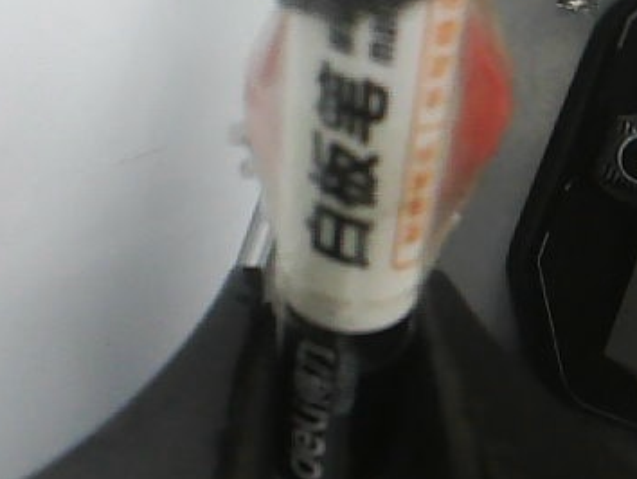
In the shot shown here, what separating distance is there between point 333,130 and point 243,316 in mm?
34

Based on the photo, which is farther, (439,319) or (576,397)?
(576,397)

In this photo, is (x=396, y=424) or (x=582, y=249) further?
(x=582, y=249)

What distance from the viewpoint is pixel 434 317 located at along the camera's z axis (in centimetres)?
10.4

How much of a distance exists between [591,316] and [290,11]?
87.6 centimetres

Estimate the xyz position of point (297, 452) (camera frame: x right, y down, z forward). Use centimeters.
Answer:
(-0.3, 2.6, 11.4)

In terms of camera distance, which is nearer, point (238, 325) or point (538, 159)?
point (238, 325)

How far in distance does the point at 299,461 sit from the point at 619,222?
2.748 feet

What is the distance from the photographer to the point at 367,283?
95 mm

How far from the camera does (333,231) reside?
91 millimetres

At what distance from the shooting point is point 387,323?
0.328ft

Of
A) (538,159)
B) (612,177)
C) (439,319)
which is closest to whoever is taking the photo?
(439,319)

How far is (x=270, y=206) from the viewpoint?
98 millimetres

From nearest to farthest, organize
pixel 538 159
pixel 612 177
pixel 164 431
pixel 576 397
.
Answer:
1. pixel 164 431
2. pixel 612 177
3. pixel 576 397
4. pixel 538 159

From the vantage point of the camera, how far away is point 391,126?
84 mm

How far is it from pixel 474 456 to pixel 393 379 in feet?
0.09

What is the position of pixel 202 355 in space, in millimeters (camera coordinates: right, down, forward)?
(-13, 13, 100)

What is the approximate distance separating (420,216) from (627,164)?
826 millimetres

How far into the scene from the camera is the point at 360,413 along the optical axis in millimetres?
108

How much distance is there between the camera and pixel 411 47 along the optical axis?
0.08 metres

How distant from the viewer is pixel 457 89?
0.288 ft

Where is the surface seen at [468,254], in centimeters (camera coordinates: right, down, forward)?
(18.0, 1.8, 106.3)
